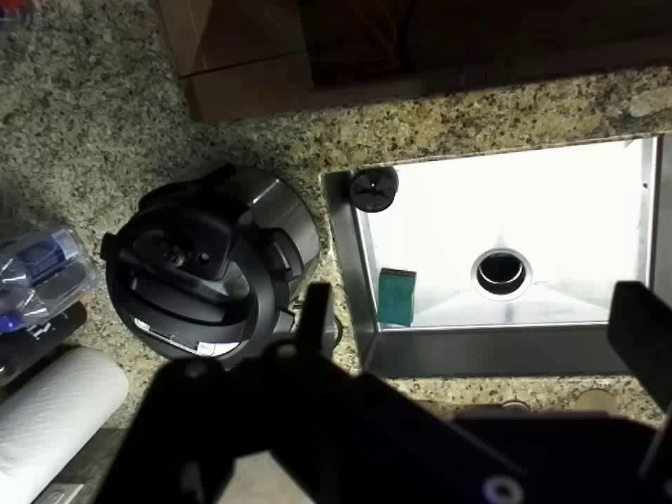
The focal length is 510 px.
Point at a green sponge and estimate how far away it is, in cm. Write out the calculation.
Location: (395, 281)
Edge pixels: (393, 323), (397, 270)
Apparent size = sqrt((397 - 393)^2 + (323 - 270)^2) = 53 px
True size ≈ 11.1 cm
Depth = focal length * true size / apparent size = 510 * 11.1 / 53 = 106.8 cm
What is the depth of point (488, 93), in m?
0.70
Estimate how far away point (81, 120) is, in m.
0.83
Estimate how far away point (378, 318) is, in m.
1.05
